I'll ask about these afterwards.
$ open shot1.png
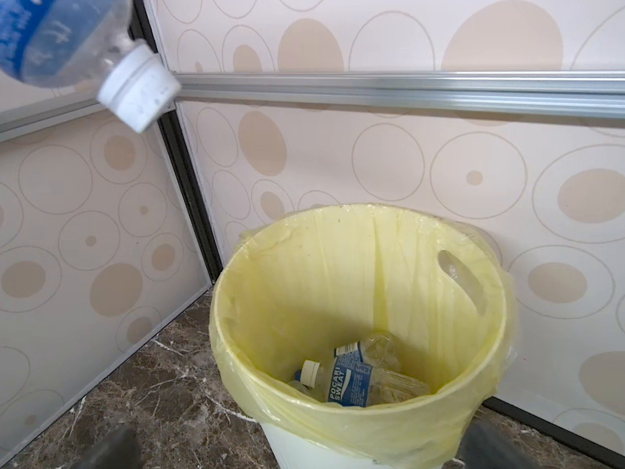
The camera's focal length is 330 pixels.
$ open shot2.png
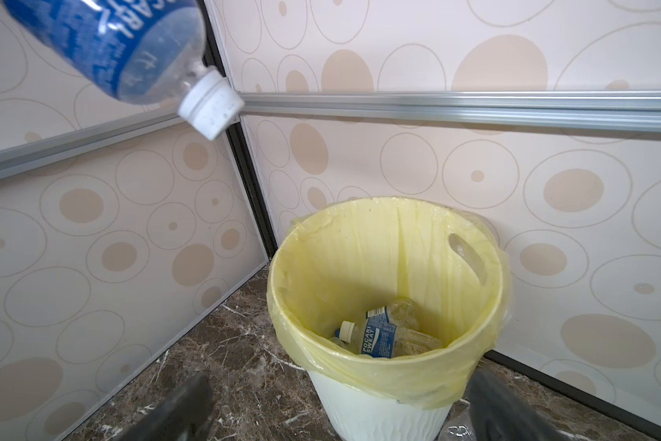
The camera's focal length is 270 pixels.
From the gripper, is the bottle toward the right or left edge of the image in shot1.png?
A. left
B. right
A
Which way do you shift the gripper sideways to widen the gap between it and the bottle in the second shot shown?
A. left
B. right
B
